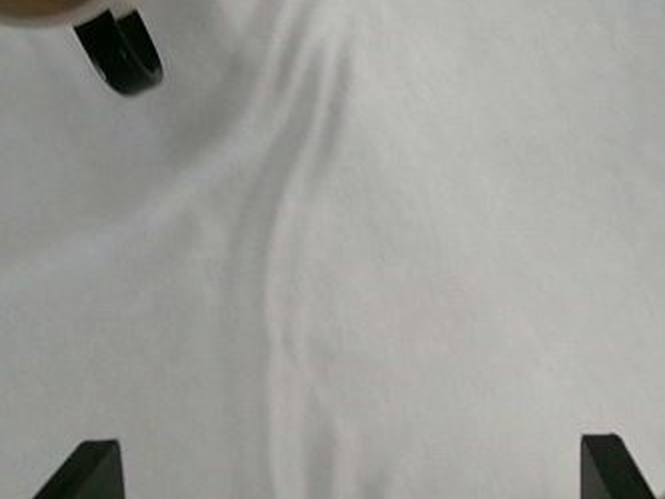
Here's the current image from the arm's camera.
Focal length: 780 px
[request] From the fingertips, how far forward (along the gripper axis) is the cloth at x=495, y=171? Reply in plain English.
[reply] To be level with the cloth at x=495, y=171, the gripper must still advance 0.243 m.
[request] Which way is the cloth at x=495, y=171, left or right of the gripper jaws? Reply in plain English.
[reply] In this image, the cloth at x=495, y=171 sits on the gripper's right.
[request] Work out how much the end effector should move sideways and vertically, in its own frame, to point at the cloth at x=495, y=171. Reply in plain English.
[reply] In the gripper's frame, pointing the fingers straight at the cloth at x=495, y=171 calls for a shift of 0.060 m to the right and 0.029 m up.
